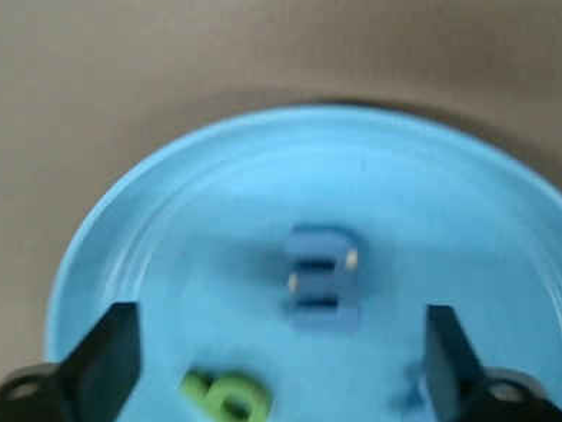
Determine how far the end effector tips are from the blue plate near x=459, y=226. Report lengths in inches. 2.7
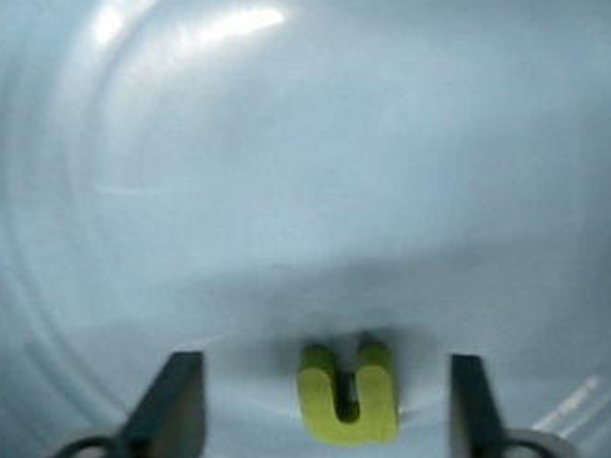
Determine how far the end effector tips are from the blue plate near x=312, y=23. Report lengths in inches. 3.5
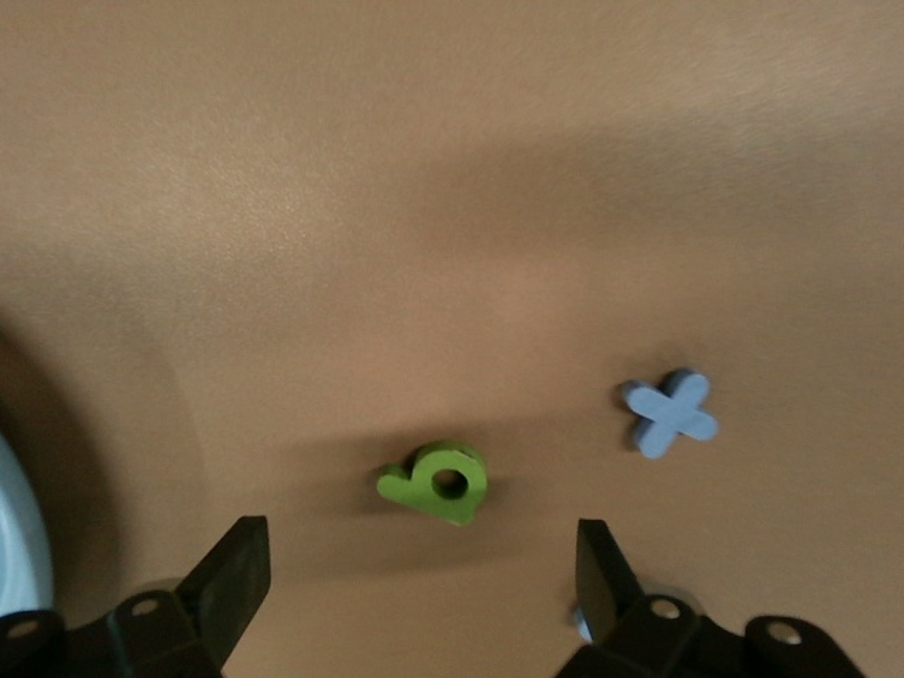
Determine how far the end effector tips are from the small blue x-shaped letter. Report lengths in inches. 3.4
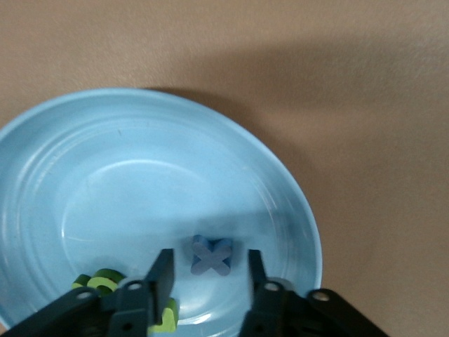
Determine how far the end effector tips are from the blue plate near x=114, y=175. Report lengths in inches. 3.2
